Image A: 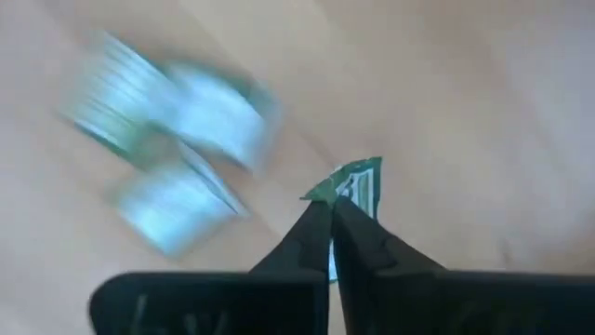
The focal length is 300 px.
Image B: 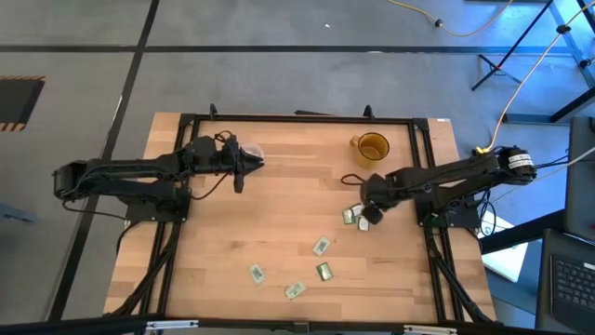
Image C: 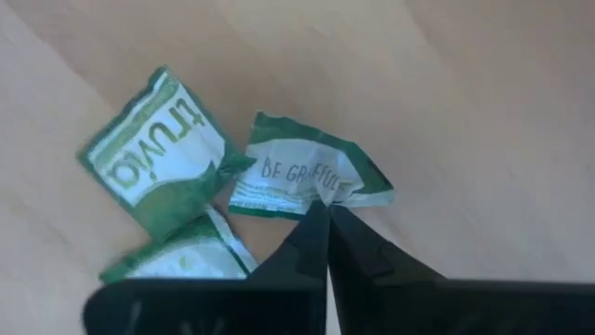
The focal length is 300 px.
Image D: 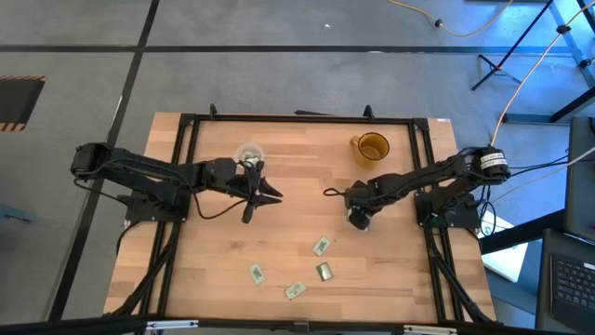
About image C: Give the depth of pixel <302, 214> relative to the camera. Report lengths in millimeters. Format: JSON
{"answer_mm": 110}
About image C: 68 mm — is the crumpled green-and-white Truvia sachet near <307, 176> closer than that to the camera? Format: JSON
{"answer": false}
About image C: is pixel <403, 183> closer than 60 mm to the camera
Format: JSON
{"answer": false}
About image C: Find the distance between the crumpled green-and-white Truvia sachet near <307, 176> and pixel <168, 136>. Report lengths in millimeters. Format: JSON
{"answer_mm": 49}
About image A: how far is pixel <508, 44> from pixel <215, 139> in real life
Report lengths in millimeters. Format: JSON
{"answer_mm": 154}
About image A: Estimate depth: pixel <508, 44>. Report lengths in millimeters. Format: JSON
{"answer_mm": 149}
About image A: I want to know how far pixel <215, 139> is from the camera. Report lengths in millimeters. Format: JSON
{"answer_mm": 152}
